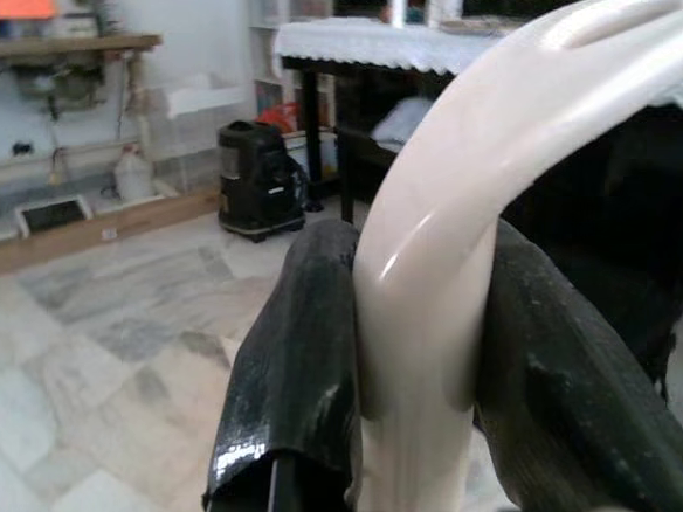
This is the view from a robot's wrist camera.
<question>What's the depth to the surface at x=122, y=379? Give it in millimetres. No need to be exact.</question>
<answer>1202</answer>
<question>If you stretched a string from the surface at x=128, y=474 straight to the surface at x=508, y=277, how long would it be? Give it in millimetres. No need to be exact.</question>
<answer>1112</answer>
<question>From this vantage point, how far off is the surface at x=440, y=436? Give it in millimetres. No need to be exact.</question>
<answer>79</answer>
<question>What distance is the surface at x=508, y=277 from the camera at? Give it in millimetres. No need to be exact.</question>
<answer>67</answer>
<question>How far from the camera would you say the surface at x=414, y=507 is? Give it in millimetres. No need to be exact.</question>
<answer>91</answer>
